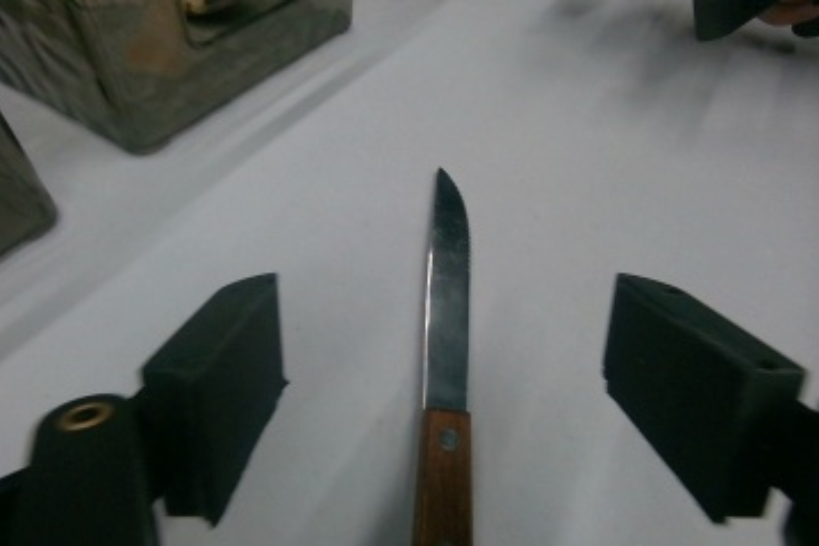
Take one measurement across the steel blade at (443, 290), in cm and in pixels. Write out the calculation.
Actual span ≈ 1.4 cm
Endpoints: (427, 290), (468, 291)
Span in pixels = √((468 − 427)² + (291 − 290)²) = 41 px
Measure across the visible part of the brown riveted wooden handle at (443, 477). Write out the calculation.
Actual span ≈ 1.3 cm
Endpoints: (419, 477), (469, 477)
Span in pixels = 469 − 419 = 50 px
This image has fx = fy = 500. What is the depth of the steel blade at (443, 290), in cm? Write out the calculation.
Depth = focal length × actual span ÷ span in pixels = 500 × 1.4 ÷ 41 = 17.1 cm
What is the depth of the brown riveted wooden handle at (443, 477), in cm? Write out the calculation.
Depth = focal length × actual span ÷ span in pixels = 500 × 1.3 ÷ 50 = 13.0 cm
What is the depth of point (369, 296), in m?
0.167
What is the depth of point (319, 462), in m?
0.133
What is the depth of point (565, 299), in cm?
17.6
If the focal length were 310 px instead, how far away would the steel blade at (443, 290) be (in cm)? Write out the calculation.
Depth = focal length × actual span ÷ span in pixels = 310 × 1.4 ÷ 41 = 10.6 cm
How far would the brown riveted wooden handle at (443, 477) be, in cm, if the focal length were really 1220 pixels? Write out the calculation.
Depth = focal length × actual span ÷ span in pixels = 1220 × 1.3 ÷ 50 = 31.7 cm
